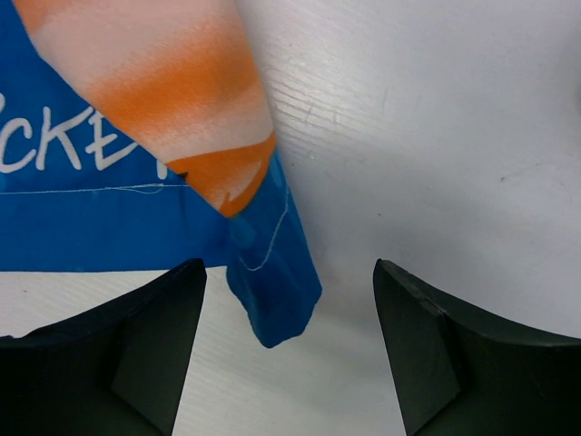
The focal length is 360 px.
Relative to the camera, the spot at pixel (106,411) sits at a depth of 2.9 in.
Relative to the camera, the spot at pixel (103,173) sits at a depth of 7.2 in.
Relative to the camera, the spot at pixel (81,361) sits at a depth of 2.5 in.
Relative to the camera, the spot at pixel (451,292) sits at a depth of 7.3 in.
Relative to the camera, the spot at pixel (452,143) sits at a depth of 6.8 in.
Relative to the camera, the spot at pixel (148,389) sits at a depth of 3.7 in.
